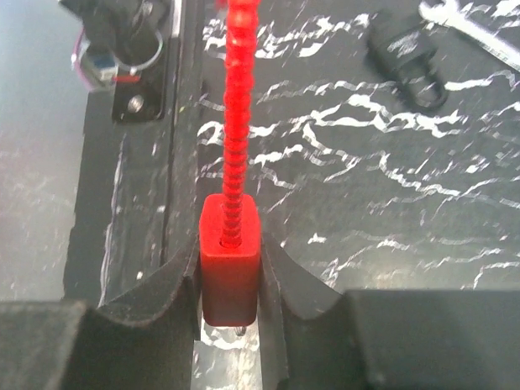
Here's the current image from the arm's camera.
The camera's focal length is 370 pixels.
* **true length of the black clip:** 12.7 centimeters
